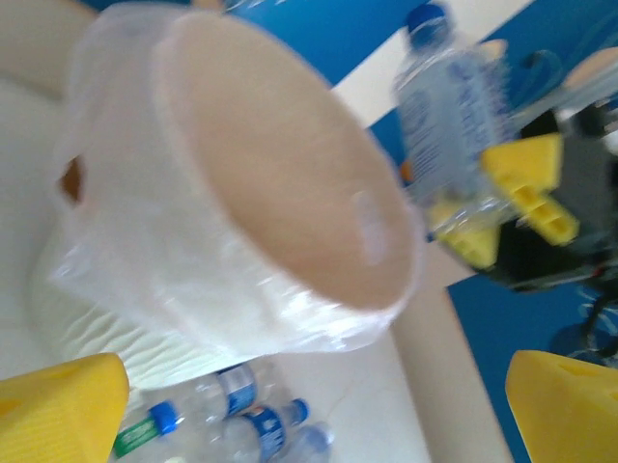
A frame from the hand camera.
<question>What's the range from the camera to the spot at pixel column 507, row 164?
Options: 8 in | 5 in</question>
<answer>8 in</answer>
<question>Straight-line distance, the spot at pixel column 507, row 164 to the spot at pixel column 583, row 389?
Options: 10 in | 6 in | 4 in</question>
<answer>6 in</answer>
<question>The spot at pixel column 47, row 85 or the spot at pixel column 11, row 169: which one is nearer the camera?
Options: the spot at pixel column 47, row 85 | the spot at pixel column 11, row 169</question>
<answer>the spot at pixel column 11, row 169</answer>
